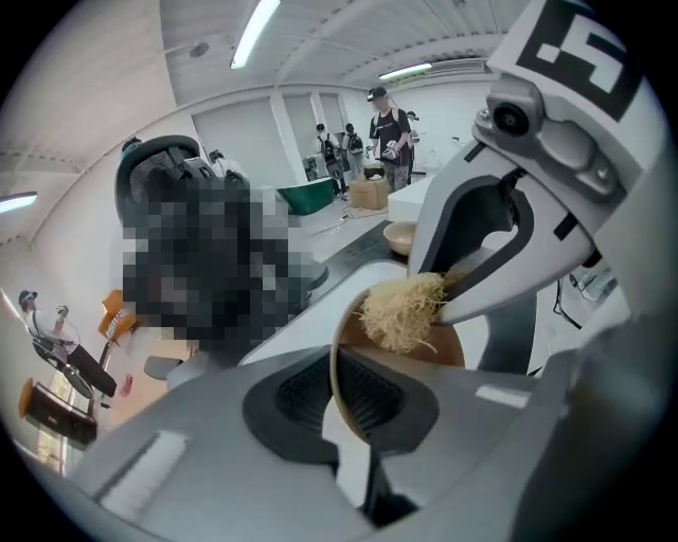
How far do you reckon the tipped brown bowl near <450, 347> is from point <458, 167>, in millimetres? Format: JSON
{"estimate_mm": 151}
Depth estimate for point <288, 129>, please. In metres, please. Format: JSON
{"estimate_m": 2.654}
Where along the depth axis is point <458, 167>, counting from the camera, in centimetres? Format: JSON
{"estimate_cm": 7.4}
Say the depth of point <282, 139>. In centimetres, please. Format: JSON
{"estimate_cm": 272.4}
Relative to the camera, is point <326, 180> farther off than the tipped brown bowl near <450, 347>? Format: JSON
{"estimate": true}
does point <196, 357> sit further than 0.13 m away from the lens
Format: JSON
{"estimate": true}
